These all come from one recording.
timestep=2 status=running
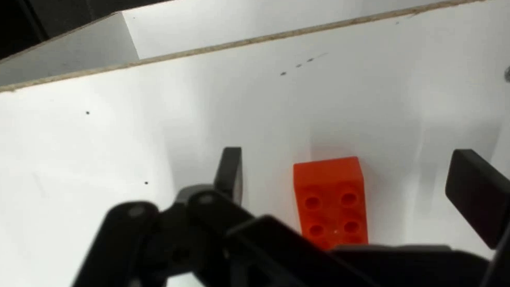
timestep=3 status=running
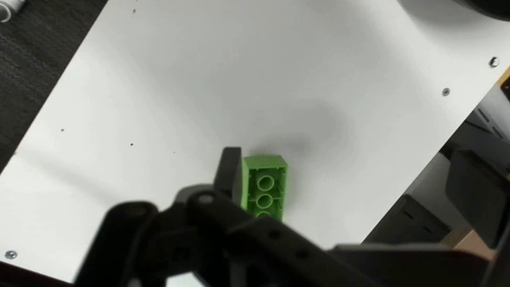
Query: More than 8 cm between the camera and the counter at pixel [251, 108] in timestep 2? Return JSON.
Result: {"estimate": true}
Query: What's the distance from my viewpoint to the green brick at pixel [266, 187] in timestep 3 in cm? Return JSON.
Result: {"estimate_cm": 29.9}
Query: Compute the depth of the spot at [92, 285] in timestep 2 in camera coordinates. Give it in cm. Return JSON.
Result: {"estimate_cm": 8.2}
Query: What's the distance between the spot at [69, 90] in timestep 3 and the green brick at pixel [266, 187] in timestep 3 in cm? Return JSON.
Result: {"estimate_cm": 15.5}
